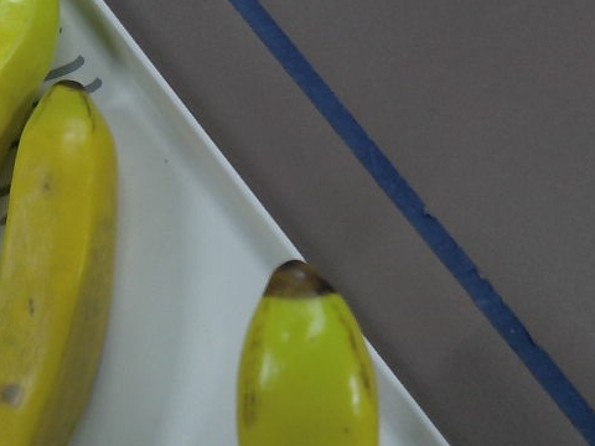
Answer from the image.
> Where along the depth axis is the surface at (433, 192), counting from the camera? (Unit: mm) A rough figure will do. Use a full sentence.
From the viewpoint of this photo, the surface at (433, 192) is 238mm away.
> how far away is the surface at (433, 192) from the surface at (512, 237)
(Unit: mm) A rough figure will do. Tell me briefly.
Straight-line distance, the surface at (512, 237) to the surface at (433, 192): 36mm.
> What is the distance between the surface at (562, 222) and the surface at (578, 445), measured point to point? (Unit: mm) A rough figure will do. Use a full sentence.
The real-world distance between the surface at (562, 222) and the surface at (578, 445) is approximately 87mm.
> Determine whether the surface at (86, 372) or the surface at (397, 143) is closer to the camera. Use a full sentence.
Of the surface at (86, 372) and the surface at (397, 143), the one in front from the camera's view is the surface at (86, 372).
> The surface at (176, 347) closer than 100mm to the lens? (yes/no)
no
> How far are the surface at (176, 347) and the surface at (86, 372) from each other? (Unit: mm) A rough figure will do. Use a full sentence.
Measured point to point, the surface at (176, 347) and the surface at (86, 372) are 33mm apart.
